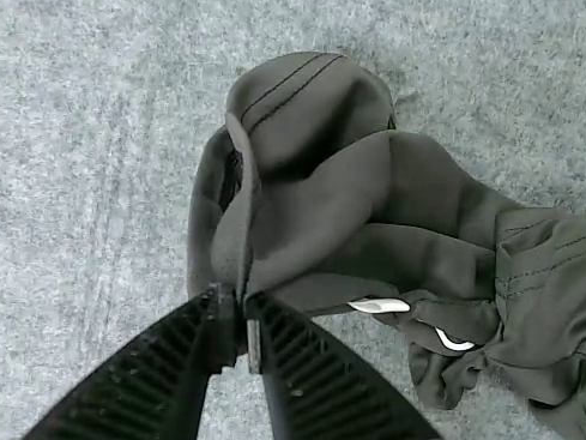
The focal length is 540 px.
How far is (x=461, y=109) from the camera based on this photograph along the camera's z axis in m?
0.270

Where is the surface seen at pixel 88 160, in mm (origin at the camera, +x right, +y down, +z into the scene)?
(-99, -29, 258)

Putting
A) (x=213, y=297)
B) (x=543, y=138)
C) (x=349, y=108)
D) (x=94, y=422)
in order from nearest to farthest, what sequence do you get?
(x=94, y=422) < (x=213, y=297) < (x=349, y=108) < (x=543, y=138)

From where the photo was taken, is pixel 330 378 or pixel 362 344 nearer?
pixel 330 378

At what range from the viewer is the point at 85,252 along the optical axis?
0.867 ft

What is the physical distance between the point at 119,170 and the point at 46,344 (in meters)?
0.096

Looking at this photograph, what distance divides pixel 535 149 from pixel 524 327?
0.088m

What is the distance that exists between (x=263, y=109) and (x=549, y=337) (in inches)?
6.18

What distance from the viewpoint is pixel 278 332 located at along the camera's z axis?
11.6 cm

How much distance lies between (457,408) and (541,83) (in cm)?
16.9

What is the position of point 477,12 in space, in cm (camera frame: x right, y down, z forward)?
(8.7, -9.8, 26.4)

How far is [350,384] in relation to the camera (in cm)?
9.7

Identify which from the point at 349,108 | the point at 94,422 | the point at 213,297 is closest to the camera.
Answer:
the point at 94,422

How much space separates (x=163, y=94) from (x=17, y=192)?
0.086 m

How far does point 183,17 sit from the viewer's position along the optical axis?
9.92 inches

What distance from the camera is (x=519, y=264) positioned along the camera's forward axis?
0.808 feet

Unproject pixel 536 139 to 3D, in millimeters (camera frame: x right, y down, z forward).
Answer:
(119, -39, 275)

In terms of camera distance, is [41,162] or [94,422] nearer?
[94,422]

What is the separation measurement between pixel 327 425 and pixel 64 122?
0.217 meters

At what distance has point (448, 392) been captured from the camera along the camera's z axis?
0.266 m

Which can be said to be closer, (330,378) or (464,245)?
(330,378)

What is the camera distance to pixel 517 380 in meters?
0.263

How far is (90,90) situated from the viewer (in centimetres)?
25.3
